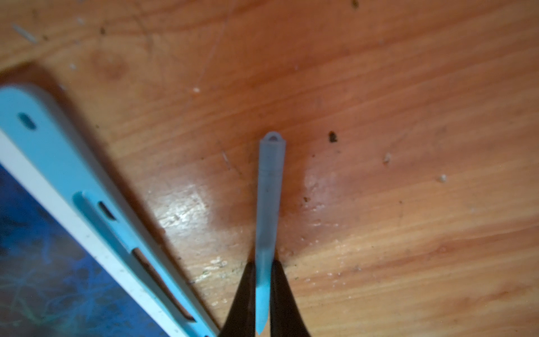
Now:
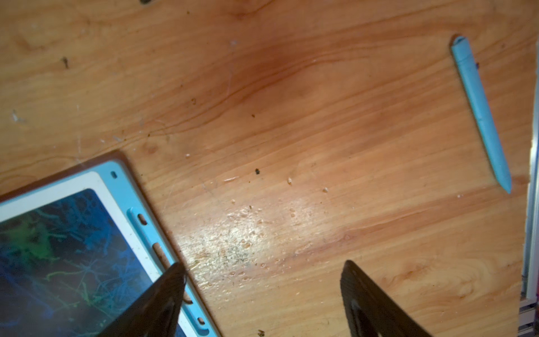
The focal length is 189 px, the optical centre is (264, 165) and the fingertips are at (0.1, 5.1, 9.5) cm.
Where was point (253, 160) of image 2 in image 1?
[330, 112]
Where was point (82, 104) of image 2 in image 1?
out of view
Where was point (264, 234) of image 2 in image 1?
[318, 241]
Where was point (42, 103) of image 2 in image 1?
out of view
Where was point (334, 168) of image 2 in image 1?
[473, 140]
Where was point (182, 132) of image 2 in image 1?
[184, 31]
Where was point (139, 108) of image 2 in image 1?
out of view
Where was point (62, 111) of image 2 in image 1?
out of view
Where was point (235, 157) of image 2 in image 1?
[295, 104]
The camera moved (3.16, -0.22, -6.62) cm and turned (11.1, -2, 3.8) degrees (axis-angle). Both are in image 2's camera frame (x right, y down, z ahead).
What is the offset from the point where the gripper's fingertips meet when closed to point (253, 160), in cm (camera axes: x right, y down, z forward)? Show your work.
Match in image 1: (330, 112)
Lens distortion: small
Without the rotation = (330, 112) rotated by (-11.1, 2, -3.8) degrees = (333, 145)
Disparity in x = 333 - 253 = 80 px
Pixels from centre = 333 - 264 = 69 px
Depth = (focal length * move right - pixels from centre * move ahead) / disparity = (189 * 3.16 - 69 * (-6.62)) / 80 = (597.24 - (-456.78)) / 80 = 1054.02 / 80 = 13.2 cm
Right of the camera = (x - centre x) * depth / focal length = (253 - 264) * 13.2 / 189 = -0.8 cm
Down from the camera = (y - centre y) * depth / focal length = (160 - 165) * 13.2 / 189 = -0.3 cm
Offset = (right, down, depth) - fingertips = (-0.8, -0.3, 13.2) - (0.1, 5.1, 9.5) = (-0.9, -5.4, 3.7) cm
Between the fingers? no
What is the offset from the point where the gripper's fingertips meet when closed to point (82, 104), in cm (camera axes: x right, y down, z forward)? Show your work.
Match in image 1: out of view, so can't triangulate
Depth ~ 11.6 cm
Right of the camera ~ -11.2 cm
Down from the camera ~ -3.5 cm
Offset = (right, down, depth) - fingertips = (-11.2, -3.5, 11.6) - (0.1, 5.1, 9.5) = (-11.3, -8.6, 2.1) cm
Between the fingers? no
